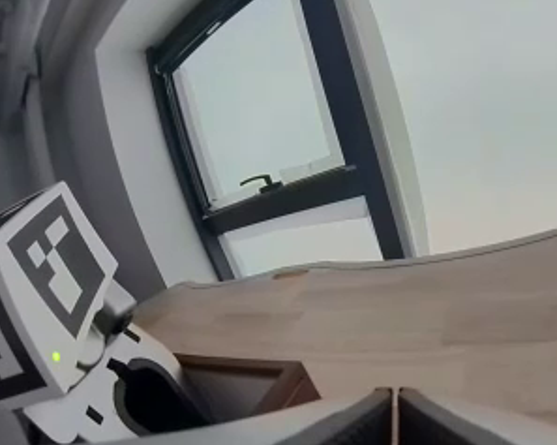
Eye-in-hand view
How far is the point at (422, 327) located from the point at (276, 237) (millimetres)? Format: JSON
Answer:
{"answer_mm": 978}
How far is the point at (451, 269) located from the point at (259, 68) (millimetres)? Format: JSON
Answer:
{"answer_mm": 1018}
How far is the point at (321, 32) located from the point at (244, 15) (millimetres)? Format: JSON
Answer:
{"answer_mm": 427}
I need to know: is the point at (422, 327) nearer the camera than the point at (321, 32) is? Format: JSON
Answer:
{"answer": true}
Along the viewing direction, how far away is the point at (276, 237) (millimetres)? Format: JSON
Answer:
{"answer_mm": 1234}
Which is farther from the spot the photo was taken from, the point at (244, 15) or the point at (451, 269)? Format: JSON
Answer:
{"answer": "point at (244, 15)"}
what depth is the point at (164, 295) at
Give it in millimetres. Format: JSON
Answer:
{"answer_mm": 1070}
